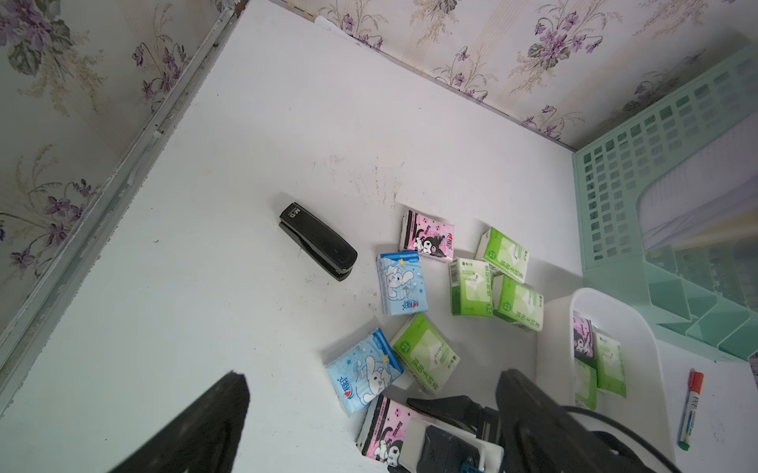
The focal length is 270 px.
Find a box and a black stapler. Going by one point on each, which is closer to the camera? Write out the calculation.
Box: at (469, 271), depth: about 36.8 cm
Black stapler: at (317, 239), depth: about 30.6 cm
Compare the depths: 30.6 < 36.8
Closer: black stapler
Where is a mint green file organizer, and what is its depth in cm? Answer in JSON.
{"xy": [627, 151], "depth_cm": 47.3}
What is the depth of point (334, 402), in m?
0.29
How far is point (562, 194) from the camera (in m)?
0.53
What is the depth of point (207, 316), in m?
0.28
